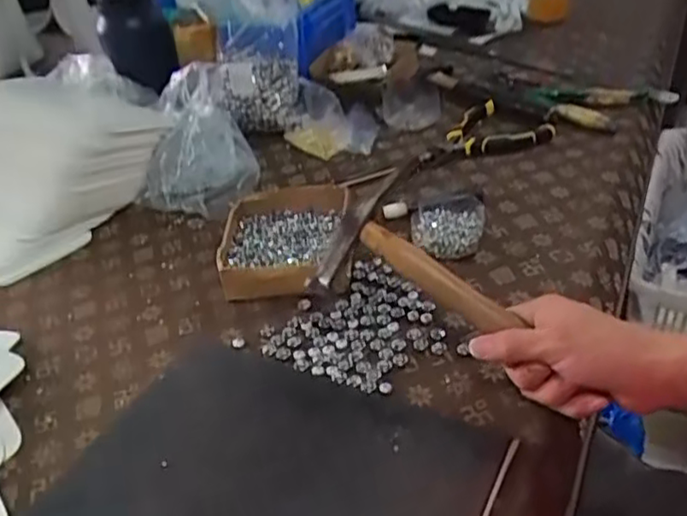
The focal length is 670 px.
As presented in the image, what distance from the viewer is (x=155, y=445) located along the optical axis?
20.02 inches

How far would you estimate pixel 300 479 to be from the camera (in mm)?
478

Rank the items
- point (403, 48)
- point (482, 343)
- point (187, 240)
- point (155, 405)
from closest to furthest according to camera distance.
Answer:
point (482, 343)
point (155, 405)
point (187, 240)
point (403, 48)

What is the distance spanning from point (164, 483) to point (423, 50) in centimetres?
82.6

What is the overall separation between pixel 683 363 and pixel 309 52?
701mm

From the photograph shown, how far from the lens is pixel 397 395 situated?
0.534m

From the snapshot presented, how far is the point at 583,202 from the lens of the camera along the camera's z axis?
0.714 meters

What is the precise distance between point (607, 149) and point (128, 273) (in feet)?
1.819

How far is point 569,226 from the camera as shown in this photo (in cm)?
68.4

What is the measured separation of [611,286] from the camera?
0.639 m

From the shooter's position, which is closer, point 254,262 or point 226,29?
point 254,262

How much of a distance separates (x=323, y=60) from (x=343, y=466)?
696 mm

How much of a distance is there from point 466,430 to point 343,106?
551 mm

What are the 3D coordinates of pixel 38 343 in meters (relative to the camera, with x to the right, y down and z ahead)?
(-0.281, 0.079, 0.619)

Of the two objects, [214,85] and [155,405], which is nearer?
[155,405]

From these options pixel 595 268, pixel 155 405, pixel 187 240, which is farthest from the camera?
pixel 187 240

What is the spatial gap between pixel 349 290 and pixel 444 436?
0.185m

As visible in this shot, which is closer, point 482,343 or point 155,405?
point 482,343

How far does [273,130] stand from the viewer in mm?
917

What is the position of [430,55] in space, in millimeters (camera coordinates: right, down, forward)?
(139, -324, 1075)

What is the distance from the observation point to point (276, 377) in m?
0.569

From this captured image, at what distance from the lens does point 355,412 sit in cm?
52.3

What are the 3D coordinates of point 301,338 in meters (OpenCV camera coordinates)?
(-0.037, 0.071, 0.592)
